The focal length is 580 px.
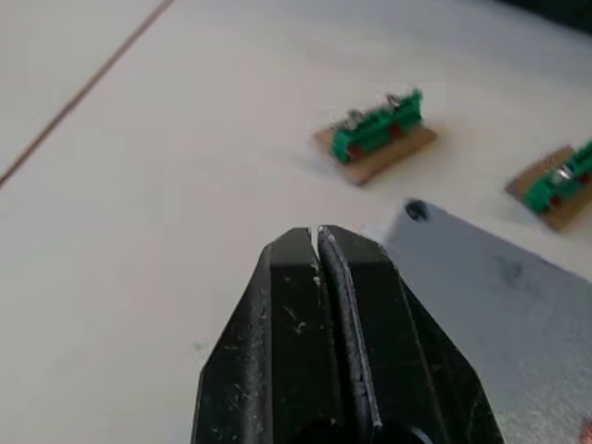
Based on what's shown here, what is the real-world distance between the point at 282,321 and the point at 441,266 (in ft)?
0.336

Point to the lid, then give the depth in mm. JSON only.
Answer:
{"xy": [531, 325], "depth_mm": 155}

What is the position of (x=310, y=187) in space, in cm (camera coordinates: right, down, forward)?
(0.6, -1.4, 24.1)

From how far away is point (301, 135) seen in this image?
256 mm

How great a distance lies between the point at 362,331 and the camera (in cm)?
6.7

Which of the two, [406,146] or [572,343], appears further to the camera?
[406,146]

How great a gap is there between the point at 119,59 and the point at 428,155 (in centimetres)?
15.0

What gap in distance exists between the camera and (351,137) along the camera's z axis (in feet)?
0.790

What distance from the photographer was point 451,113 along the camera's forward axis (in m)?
0.279

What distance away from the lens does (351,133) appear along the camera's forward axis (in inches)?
9.53

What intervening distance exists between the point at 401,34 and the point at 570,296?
0.192 m

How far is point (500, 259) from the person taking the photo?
16.5 cm

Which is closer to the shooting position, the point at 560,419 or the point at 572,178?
the point at 560,419

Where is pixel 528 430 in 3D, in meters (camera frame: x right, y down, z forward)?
(0.055, 0.049, 0.141)

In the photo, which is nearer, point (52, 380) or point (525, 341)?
point (525, 341)

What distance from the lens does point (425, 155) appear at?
0.261 m

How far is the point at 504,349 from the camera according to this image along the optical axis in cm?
15.1

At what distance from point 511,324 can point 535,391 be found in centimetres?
1.7
